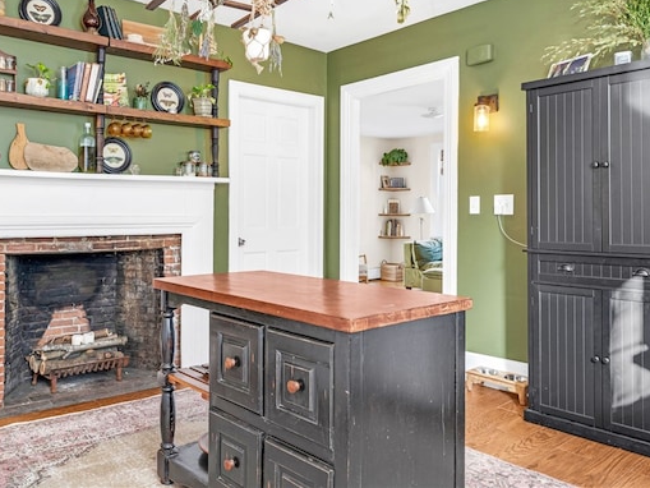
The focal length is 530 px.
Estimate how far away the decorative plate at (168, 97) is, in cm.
391.9
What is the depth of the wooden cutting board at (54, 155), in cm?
336.7
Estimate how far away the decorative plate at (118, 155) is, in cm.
366.6
